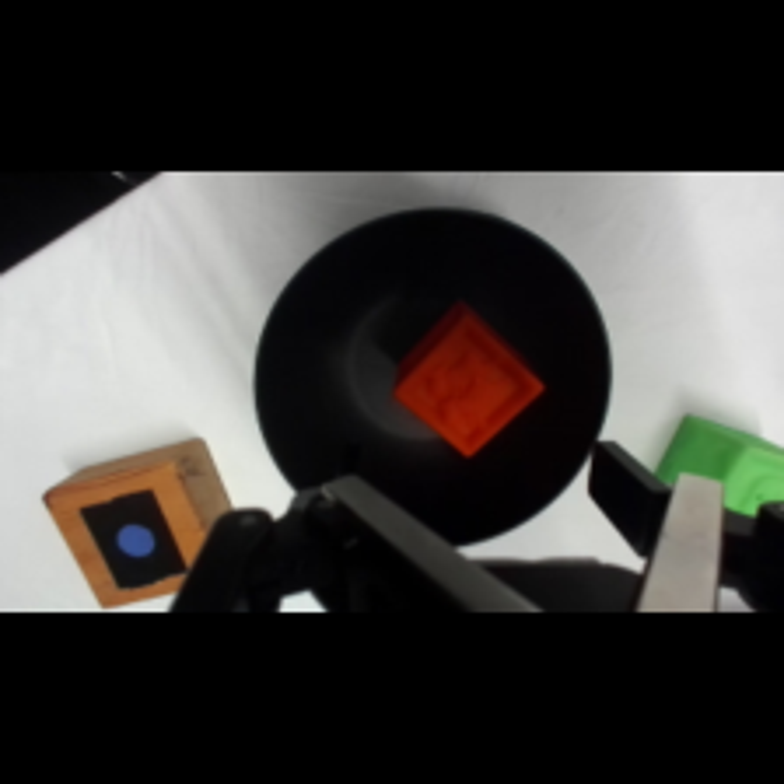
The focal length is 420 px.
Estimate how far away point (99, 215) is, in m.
0.243
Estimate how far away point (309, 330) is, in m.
0.228
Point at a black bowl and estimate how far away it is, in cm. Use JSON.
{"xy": [334, 348], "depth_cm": 25.0}
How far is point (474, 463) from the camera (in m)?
0.264
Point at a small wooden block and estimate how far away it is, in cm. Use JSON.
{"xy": [176, 491], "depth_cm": 24.9}
